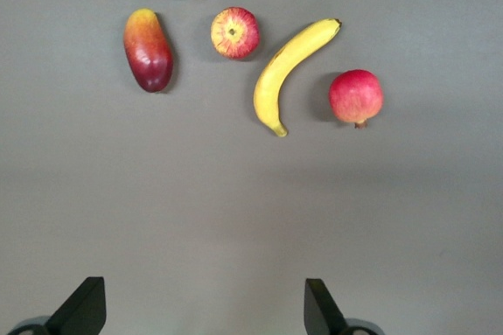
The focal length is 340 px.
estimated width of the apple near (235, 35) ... 6.7 centimeters
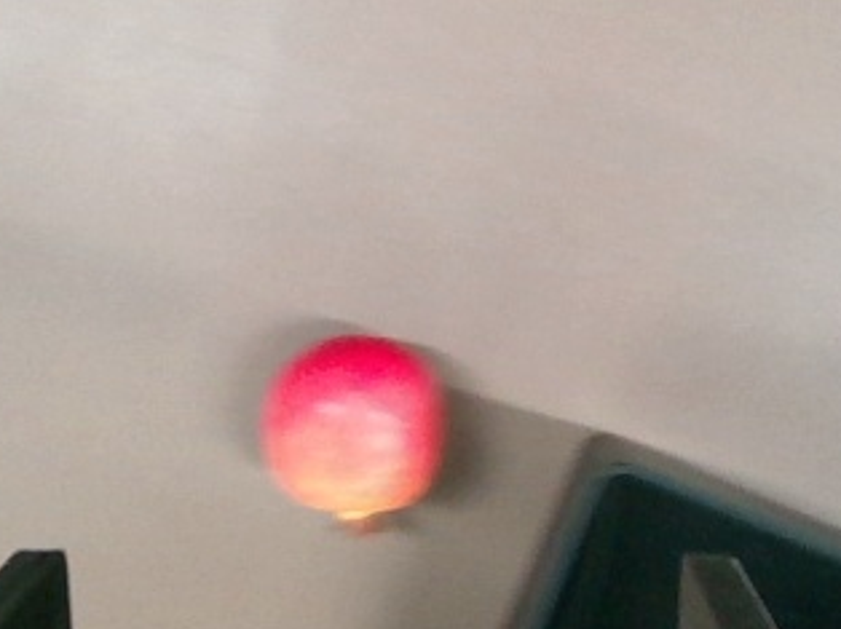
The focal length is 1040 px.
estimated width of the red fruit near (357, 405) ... 7.6 centimeters
